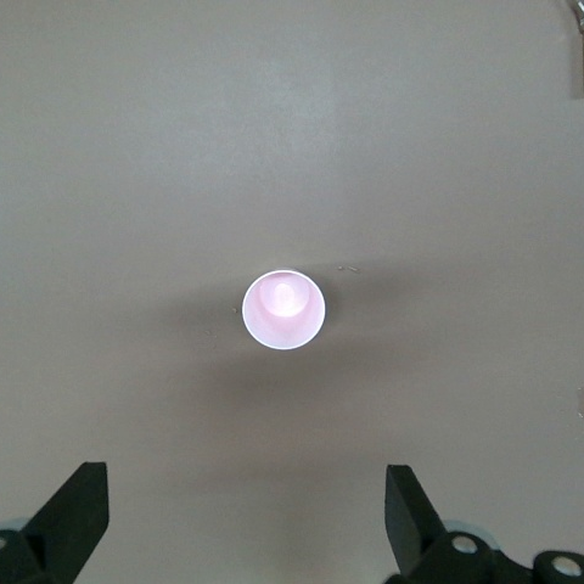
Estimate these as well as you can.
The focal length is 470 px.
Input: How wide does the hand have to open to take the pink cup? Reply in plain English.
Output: Somewhere near 8.6 cm.
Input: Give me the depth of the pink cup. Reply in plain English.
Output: 52.0 cm, roughly.
